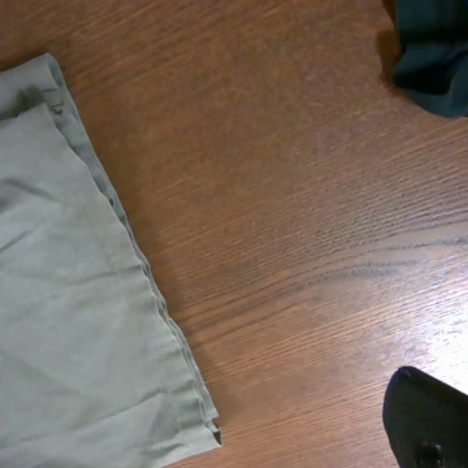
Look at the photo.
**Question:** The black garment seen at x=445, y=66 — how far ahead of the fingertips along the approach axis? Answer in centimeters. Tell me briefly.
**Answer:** Still 17.0 centimeters.

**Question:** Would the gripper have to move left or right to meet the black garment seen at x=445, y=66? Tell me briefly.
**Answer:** I'm going with right.

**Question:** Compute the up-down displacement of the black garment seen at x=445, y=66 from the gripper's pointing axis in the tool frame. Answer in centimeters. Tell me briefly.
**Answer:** The black garment seen at x=445, y=66 is 5.9 centimeters up.

